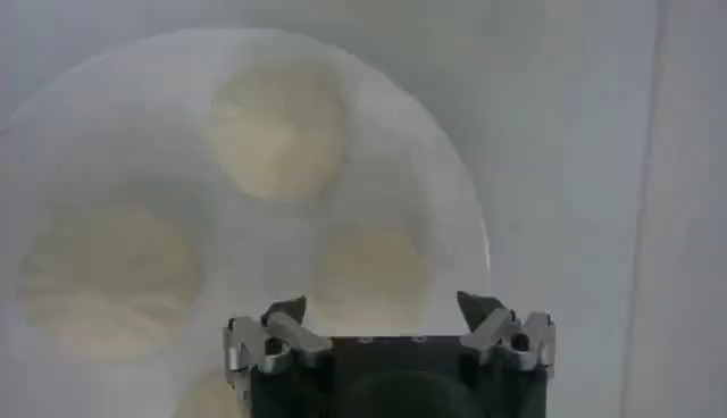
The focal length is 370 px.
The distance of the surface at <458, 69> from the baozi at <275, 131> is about 6.0 inches.
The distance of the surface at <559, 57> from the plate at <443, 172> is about 6.8 inches.
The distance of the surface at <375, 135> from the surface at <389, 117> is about 0.6 inches.
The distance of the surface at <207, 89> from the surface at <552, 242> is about 11.6 inches.
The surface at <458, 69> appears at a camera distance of 11.4 inches.
